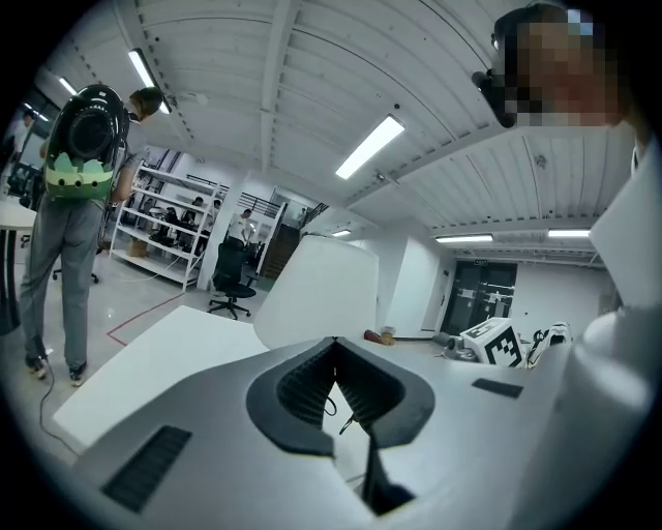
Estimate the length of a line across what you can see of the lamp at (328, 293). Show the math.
Actual span ≈ 16.8 cm
Opposite edges: (270, 291), (376, 295)
Span in the image = √((376 − 270)² + (295 − 291)²) = 106 px
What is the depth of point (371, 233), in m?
4.524
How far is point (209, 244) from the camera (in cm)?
253.5
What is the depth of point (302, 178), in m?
3.248
